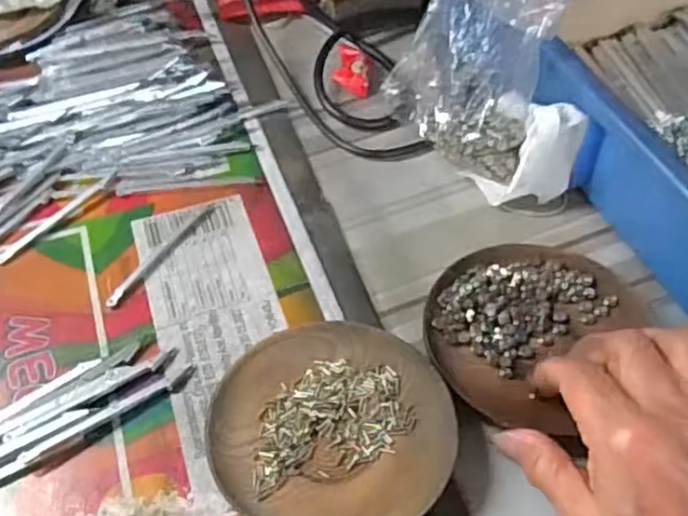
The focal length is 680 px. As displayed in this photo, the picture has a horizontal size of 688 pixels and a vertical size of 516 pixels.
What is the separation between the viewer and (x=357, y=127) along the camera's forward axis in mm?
489

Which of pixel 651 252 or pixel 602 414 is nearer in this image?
pixel 602 414

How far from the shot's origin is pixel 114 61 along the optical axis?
48.7 cm

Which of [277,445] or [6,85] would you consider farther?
[6,85]

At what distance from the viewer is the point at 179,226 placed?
0.423 metres

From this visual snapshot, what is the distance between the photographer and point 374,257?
0.412m

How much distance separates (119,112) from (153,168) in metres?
0.050

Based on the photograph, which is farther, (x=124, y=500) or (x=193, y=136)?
(x=193, y=136)

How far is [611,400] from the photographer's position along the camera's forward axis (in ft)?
0.920

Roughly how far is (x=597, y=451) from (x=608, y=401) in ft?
0.069

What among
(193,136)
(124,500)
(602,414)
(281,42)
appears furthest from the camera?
(281,42)

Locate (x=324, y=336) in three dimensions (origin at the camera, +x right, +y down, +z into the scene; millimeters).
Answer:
(-11, 42, 357)

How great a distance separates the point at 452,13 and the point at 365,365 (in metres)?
0.234

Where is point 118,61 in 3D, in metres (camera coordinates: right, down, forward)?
(-0.162, -0.140, 0.489)

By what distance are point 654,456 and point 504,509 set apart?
0.257 ft

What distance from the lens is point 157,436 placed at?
0.332 metres

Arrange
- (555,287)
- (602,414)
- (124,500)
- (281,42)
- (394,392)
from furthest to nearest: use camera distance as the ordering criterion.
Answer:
(281,42), (555,287), (394,392), (124,500), (602,414)

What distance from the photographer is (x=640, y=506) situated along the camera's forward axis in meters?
0.256

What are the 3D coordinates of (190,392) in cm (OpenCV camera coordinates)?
(-8.1, 7.1, 34.8)

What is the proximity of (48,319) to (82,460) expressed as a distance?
3.67 inches

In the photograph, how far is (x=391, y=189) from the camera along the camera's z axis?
0.448 m

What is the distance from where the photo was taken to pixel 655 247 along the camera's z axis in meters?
0.398

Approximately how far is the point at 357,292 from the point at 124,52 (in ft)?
0.848
